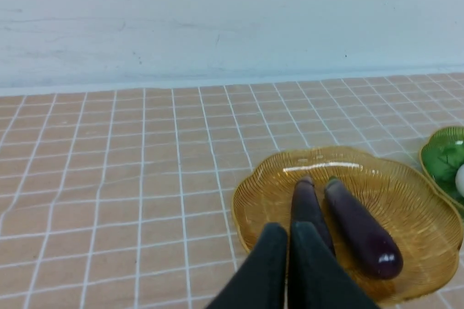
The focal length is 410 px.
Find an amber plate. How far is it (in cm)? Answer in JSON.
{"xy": [417, 215], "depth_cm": 48.5}
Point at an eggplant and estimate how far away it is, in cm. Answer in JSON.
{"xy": [368, 239], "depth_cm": 41.2}
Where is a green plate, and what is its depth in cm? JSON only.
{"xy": [458, 144], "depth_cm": 59.4}
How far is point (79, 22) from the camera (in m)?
0.679
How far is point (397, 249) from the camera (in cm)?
40.7
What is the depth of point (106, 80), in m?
0.749
